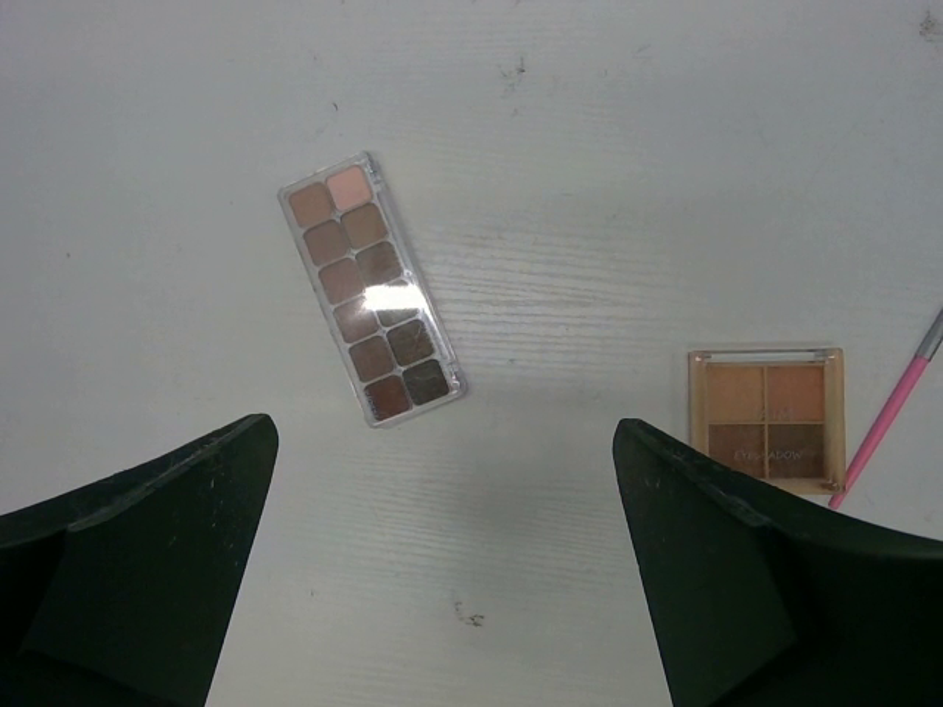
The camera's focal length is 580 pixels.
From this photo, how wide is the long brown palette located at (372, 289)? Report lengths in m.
~0.05 metres.
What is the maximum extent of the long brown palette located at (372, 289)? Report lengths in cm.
~13 centimetres.
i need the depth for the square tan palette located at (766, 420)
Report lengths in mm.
~265 millimetres.
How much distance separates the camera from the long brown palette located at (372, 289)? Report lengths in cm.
~29 centimetres.
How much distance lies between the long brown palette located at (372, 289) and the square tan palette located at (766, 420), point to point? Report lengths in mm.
~197 millimetres.
